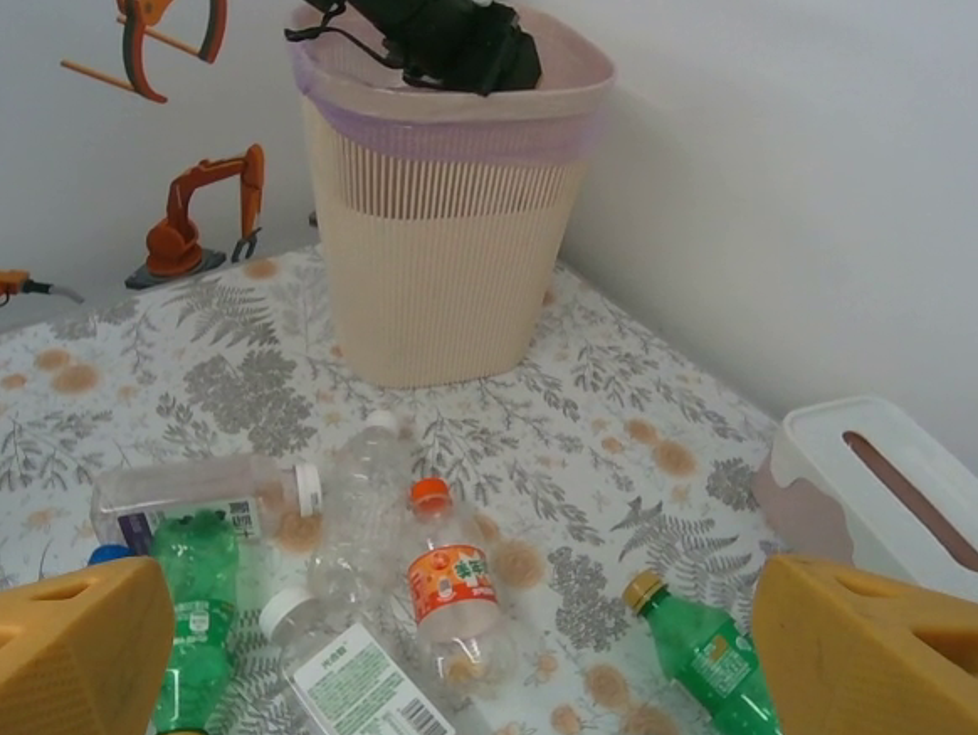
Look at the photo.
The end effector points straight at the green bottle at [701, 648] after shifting 6 inches right and 11 inches down.
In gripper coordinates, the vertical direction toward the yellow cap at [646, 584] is down.
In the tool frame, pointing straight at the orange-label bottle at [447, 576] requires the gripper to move down.
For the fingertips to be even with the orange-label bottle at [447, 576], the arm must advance 10 inches.
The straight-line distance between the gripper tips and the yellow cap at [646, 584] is 17 inches.
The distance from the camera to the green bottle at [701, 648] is 17 inches.
